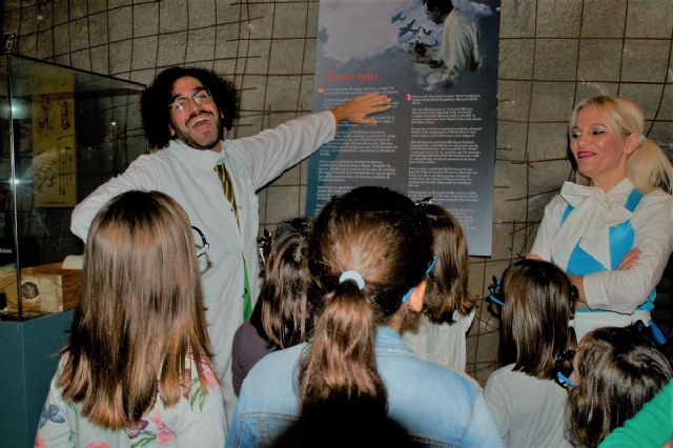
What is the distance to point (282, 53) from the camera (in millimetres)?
2727

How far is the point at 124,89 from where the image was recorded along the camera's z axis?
116 inches

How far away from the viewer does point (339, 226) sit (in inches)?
40.0

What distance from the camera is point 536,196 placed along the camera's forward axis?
2432 mm

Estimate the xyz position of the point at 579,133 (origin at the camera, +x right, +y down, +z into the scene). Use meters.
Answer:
(0.98, -0.37, 2.07)

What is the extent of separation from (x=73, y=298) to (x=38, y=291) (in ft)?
0.53

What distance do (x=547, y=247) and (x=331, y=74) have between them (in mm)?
1329

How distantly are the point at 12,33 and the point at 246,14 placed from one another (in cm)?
164

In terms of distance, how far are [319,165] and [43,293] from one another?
1398 mm

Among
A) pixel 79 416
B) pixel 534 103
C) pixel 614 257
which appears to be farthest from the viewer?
pixel 534 103

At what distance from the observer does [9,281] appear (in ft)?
7.33

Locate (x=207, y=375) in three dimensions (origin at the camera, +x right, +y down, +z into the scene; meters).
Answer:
(-0.33, 0.39, 1.31)

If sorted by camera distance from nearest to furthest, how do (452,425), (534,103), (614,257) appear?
(452,425), (614,257), (534,103)

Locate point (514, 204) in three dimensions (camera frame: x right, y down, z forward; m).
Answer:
(0.85, -0.09, 2.45)

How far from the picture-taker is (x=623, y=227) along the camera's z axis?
199cm

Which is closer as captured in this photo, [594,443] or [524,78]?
[594,443]

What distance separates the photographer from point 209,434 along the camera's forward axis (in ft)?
4.09

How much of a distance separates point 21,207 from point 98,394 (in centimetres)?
145

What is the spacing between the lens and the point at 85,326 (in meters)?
1.34

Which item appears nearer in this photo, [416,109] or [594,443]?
[594,443]

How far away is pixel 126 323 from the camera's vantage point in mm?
1312

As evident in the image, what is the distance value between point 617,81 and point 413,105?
36.1 inches

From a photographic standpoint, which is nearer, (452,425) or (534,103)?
(452,425)
